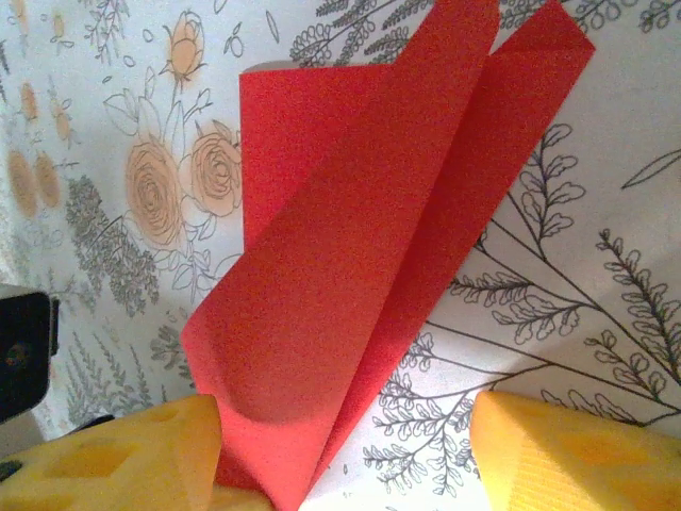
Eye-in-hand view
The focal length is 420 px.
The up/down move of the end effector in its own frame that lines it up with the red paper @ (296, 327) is 0.018 m up.
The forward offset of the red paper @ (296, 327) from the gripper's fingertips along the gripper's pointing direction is 0.008 m.
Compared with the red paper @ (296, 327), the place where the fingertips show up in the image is lower.
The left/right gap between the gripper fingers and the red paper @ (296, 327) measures 0.012 m to the left.
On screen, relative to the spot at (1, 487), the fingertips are higher.
